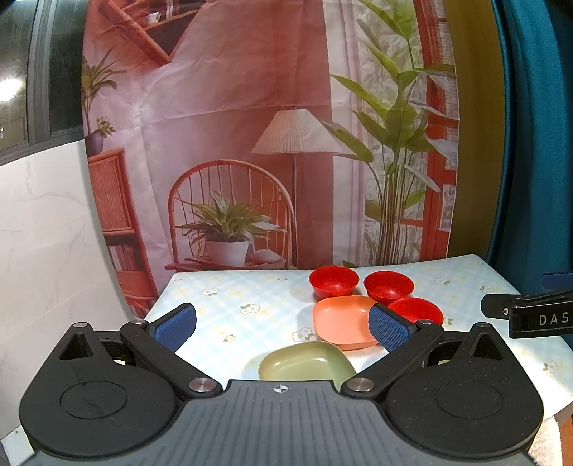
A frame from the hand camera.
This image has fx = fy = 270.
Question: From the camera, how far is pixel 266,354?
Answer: From where the picture was taken, pixel 266,354 is about 46.4 cm away.

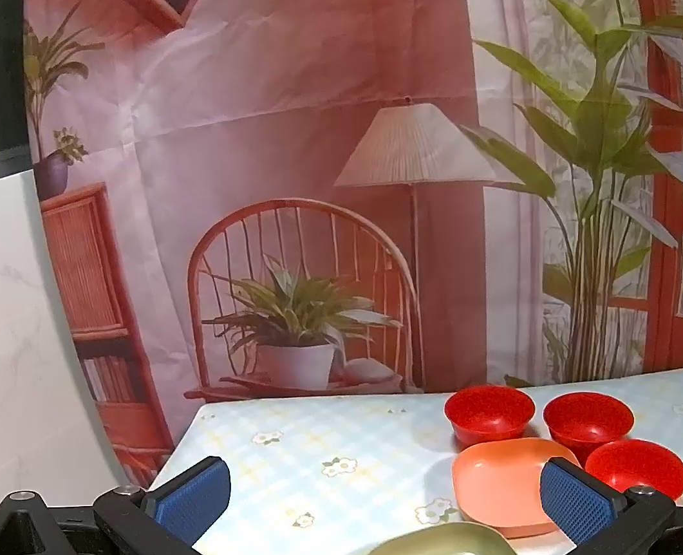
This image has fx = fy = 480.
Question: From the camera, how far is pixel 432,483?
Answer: From where the picture was taken, pixel 432,483 is about 51.3 cm away.

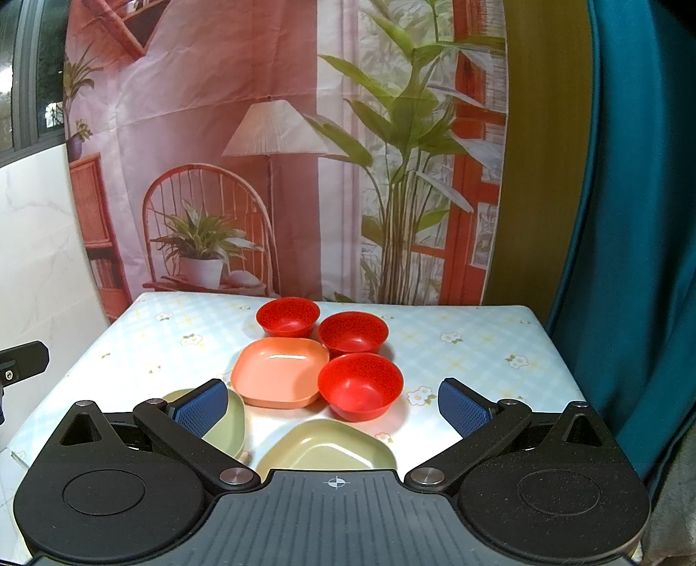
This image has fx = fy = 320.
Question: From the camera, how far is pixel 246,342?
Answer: From where the picture was taken, pixel 246,342 is about 59.2 cm away.

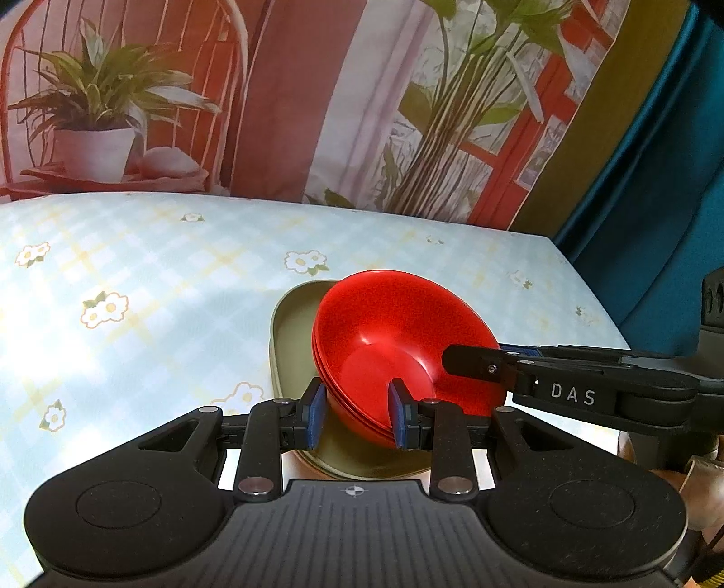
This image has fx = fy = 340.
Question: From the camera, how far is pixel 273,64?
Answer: From where the picture was taken, pixel 273,64 is about 32.7 cm away.

